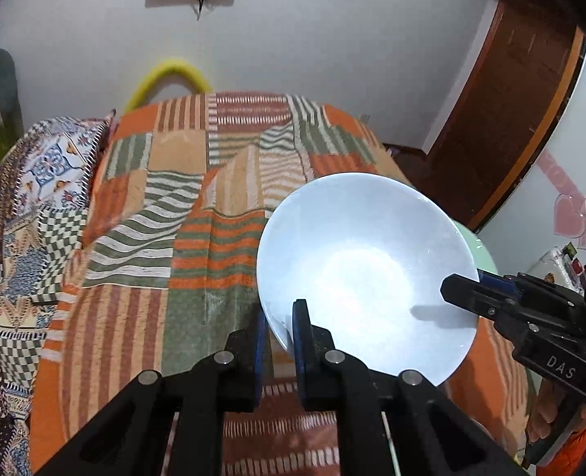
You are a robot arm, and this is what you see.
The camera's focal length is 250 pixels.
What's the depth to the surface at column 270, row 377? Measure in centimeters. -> Estimated at 18.9cm.
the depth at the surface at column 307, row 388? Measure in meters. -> 0.065m or so.
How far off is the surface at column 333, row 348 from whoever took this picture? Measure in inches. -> It's 3.3in away.
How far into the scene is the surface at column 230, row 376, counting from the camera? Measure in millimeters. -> I'd say 68mm.
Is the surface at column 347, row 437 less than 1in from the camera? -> nope
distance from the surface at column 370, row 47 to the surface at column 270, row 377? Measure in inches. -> My estimate is 65.4in.
